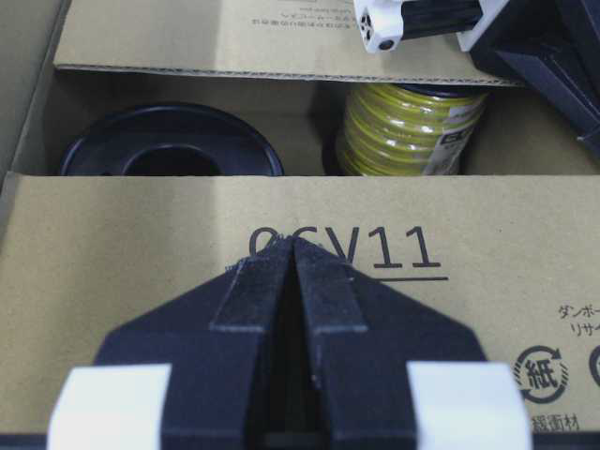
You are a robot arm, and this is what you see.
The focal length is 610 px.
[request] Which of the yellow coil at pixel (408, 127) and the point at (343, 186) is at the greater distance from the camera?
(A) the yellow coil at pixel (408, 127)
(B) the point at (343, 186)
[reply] (A) the yellow coil at pixel (408, 127)
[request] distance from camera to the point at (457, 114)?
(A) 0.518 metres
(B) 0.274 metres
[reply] (B) 0.274 metres
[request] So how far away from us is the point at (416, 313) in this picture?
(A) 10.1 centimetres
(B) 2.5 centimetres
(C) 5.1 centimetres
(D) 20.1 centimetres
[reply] (A) 10.1 centimetres
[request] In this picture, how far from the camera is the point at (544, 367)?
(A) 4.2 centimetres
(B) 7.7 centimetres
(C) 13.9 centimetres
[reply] (C) 13.9 centimetres
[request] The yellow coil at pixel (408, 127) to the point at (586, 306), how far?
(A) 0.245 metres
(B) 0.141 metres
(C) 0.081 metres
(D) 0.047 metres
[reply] (B) 0.141 metres
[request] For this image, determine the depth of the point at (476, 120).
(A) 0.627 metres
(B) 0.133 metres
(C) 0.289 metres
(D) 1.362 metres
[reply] (C) 0.289 metres
